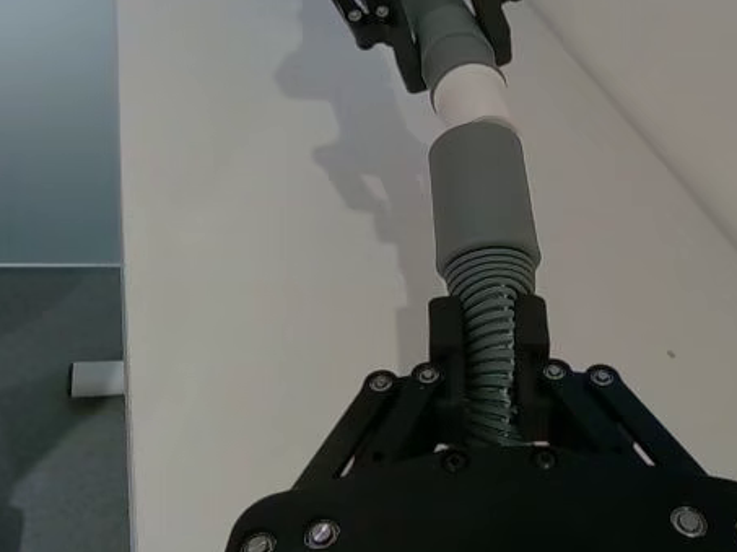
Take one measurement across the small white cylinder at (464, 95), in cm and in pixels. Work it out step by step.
Real size ~ 2.4 cm
Edges: (433, 95), (505, 97)
Size in pixels = sqrt((505 - 433)**2 + (97 - 95)**2) = 72 px
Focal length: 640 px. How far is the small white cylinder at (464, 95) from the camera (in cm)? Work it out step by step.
Depth = focal length * real size / size in pixels = 640 * 2.4 / 72 = 21.3 cm
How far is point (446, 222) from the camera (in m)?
0.182
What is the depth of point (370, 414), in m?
0.144
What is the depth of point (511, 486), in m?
0.115
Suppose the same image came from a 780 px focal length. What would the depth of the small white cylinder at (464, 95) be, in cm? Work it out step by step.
Depth = focal length * real size / size in pixels = 780 * 2.4 / 72 = 26.0 cm
